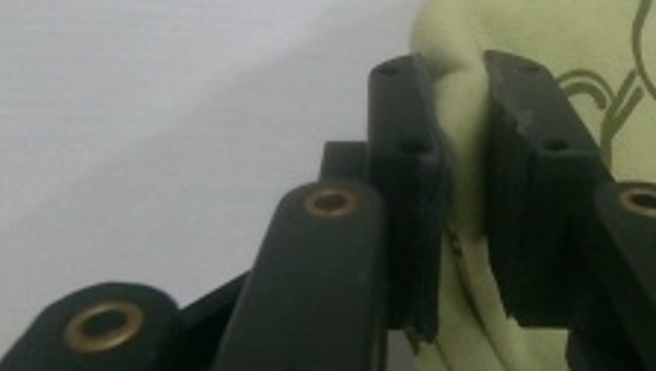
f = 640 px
<question>Depth estimate for the surface at (116, 125), please. Use centimetres. Digits only.</question>
<answer>13.5</answer>
<question>Depth estimate for the surface at (419, 136), please. Use centimetres. Digits only.</question>
<answer>8.6</answer>
<question>Depth estimate for the surface at (42, 107), please. Use centimetres. Digits only.</question>
<answer>13.3</answer>
<question>Depth estimate for the surface at (454, 298), please. Use centimetres. Digits only.</question>
<answer>10.1</answer>
<question>Depth estimate for the surface at (275, 30), please. Use centimetres. Digits only.</question>
<answer>15.3</answer>
<question>Depth estimate for the surface at (92, 151), please. Use centimetres. Digits only.</question>
<answer>13.1</answer>
<question>distance camera the surface at (445, 60)
Use centimetres. Digits only.</question>
<answer>10.2</answer>
<question>What's the 3D distance the surface at (116, 125) to the surface at (454, 298) (centimetres)? Digits only.</question>
<answer>7.7</answer>
